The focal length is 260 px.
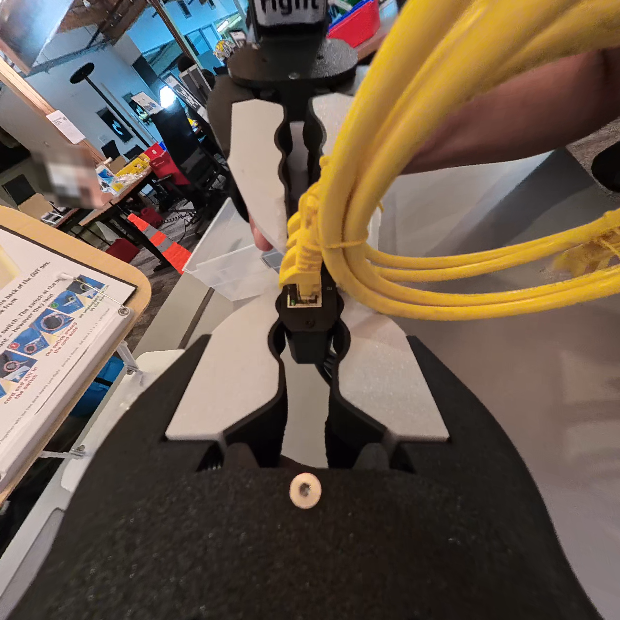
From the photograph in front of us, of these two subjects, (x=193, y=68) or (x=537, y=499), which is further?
(x=193, y=68)

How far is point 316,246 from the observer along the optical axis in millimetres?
76

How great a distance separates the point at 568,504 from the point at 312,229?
0.224 metres

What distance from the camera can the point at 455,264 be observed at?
0.112 metres

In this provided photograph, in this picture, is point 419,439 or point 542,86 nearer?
point 419,439

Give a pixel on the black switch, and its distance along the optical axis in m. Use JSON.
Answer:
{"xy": [307, 315], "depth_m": 0.098}

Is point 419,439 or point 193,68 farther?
point 193,68

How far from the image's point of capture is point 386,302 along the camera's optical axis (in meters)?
0.090

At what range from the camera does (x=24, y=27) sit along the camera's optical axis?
3512 millimetres

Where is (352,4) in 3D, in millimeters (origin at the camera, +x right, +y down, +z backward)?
(338, -2438, -2072)

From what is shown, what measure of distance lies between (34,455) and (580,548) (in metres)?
0.452

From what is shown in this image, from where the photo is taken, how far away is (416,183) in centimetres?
42.6

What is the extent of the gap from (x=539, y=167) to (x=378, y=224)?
20.0 cm

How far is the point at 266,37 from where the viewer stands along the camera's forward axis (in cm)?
15.6

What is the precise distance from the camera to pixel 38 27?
3483mm

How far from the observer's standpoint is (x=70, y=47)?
4.890 meters

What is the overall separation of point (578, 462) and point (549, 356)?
7.4 cm

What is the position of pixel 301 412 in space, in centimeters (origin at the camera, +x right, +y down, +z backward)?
(-1.0, 11.0, -27.9)
